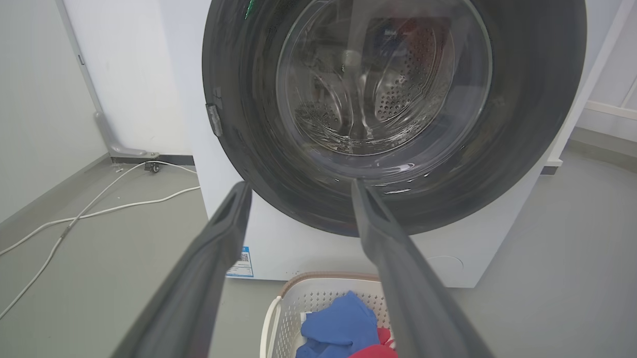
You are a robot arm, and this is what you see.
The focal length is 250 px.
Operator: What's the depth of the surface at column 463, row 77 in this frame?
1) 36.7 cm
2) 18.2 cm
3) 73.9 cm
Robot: 1
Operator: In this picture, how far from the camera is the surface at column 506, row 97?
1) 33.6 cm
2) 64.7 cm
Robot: 1
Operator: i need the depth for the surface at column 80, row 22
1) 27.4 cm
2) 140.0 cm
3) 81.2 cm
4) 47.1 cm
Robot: 3
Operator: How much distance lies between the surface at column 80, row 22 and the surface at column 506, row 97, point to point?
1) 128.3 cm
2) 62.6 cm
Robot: 1
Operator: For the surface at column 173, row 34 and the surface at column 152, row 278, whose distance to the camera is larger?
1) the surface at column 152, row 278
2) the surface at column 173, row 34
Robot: 1
